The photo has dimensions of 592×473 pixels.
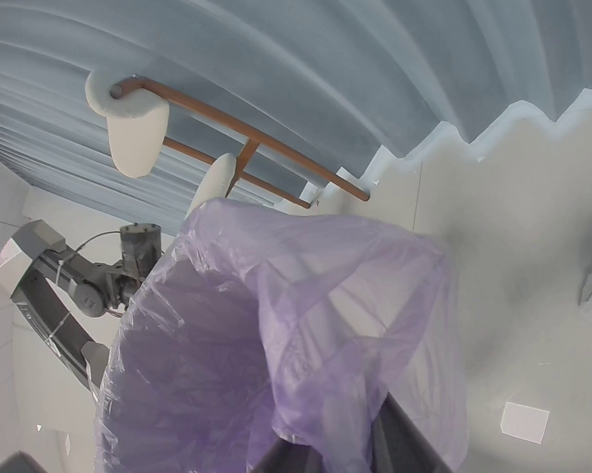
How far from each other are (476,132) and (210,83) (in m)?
0.733

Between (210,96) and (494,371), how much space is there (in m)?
0.992

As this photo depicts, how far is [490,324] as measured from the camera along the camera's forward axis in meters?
0.322

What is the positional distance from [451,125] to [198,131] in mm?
817

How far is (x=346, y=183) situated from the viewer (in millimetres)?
683

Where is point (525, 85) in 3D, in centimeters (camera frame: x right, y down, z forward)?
(44.6, -34.3, 30.9)

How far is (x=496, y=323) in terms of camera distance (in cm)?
31.3

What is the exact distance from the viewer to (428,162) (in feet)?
1.957

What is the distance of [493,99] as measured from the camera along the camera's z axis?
37.9cm

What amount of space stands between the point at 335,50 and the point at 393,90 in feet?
0.550

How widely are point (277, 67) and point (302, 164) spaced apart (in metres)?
0.259

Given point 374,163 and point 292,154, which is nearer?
point 292,154

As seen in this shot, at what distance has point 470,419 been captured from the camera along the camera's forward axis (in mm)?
276

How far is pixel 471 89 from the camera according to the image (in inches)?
14.40

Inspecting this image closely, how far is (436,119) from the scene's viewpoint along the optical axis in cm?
55.3

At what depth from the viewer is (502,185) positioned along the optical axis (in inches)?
15.29

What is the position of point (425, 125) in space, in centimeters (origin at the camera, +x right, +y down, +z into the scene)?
(33.6, -31.8, 56.5)

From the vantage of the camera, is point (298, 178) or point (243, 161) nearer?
point (243, 161)

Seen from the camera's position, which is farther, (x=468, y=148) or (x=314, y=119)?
(x=314, y=119)

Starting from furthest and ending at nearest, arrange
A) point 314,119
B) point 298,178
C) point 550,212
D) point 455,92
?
1. point 298,178
2. point 314,119
3. point 455,92
4. point 550,212

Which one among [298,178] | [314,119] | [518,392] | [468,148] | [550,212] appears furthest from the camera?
[298,178]

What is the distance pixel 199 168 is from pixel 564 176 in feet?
3.956

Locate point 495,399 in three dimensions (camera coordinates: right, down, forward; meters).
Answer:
(0.336, 0.281, 0.257)
